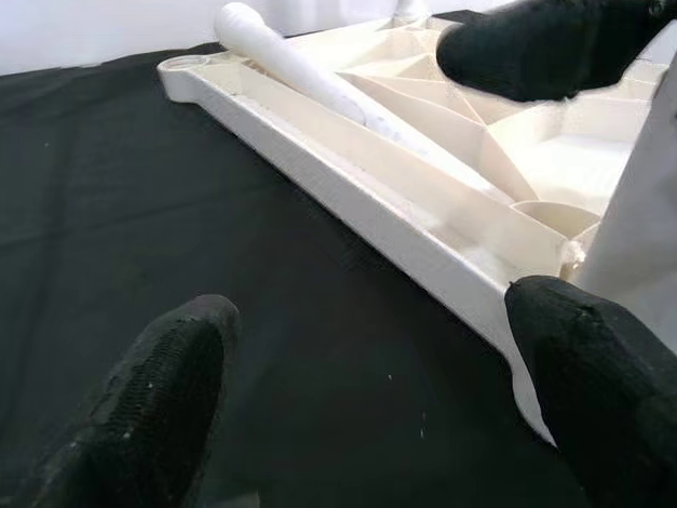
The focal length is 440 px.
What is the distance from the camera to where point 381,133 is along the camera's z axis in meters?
0.252

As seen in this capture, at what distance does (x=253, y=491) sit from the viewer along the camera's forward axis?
0.478 ft

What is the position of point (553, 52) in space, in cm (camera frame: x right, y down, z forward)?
(6.1, -5.8, 12.4)

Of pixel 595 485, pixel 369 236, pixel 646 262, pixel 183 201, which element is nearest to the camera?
pixel 595 485

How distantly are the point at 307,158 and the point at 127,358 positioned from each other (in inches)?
7.52

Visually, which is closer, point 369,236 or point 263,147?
point 369,236

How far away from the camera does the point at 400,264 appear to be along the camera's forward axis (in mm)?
206

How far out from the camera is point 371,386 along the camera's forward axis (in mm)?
177

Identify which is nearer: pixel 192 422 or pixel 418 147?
pixel 192 422

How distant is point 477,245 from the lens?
0.696 ft

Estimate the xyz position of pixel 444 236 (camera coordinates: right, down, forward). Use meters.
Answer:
(0.053, -0.009, 0.222)

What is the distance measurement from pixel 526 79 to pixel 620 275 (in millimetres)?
63

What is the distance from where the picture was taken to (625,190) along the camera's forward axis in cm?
10.8

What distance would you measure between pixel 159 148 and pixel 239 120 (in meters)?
0.082

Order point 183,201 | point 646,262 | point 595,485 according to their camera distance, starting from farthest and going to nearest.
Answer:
1. point 183,201
2. point 646,262
3. point 595,485

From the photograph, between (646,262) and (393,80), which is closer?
(646,262)

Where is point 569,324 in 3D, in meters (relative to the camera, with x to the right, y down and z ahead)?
(0.039, 0.012, 0.074)

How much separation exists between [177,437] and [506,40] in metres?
0.128

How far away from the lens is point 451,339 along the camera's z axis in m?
0.191

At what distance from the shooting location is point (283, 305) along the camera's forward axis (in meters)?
0.215

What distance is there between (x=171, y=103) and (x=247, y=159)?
0.516 ft

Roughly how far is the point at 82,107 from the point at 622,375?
19.66 inches

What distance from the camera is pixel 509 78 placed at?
13.1cm
